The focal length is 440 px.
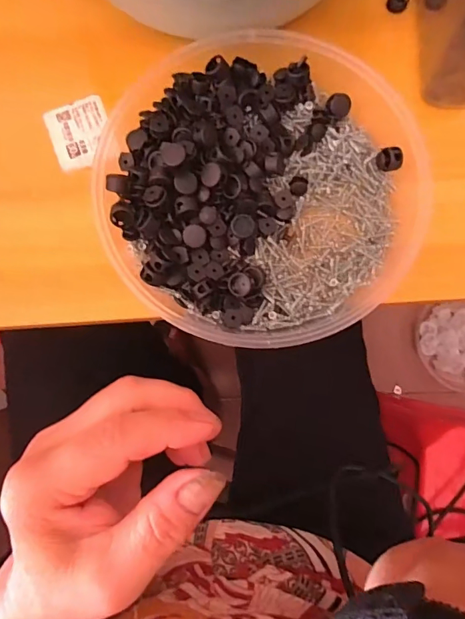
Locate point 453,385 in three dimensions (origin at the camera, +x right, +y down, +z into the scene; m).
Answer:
(0.404, 0.138, 0.789)

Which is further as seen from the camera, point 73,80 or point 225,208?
point 73,80

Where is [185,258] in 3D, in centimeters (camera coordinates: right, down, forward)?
(-3.3, -3.7, 31.2)

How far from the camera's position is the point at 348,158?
32.7 cm

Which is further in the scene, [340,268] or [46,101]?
[46,101]

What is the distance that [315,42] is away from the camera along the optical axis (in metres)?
0.321

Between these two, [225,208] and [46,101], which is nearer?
[225,208]

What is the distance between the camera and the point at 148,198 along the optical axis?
30.5cm

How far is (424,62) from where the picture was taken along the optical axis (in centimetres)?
35.8

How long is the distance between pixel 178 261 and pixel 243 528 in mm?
197

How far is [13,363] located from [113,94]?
1.011ft

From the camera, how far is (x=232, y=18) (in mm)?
340

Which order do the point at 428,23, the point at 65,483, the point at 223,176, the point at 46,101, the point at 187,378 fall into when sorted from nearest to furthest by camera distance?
the point at 65,483 → the point at 223,176 → the point at 428,23 → the point at 46,101 → the point at 187,378

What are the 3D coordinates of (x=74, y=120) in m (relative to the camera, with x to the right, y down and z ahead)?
(-0.130, -0.155, 0.362)

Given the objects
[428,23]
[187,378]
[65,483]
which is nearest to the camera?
[65,483]

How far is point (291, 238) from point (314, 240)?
0.018 meters

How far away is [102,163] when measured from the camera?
30.9 cm

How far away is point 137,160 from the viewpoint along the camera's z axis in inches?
12.78

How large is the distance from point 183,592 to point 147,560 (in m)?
0.115

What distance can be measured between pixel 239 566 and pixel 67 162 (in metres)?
0.328

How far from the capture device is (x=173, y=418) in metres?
0.180

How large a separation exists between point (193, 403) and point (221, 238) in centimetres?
16.0

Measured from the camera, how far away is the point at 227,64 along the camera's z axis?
33.2 cm
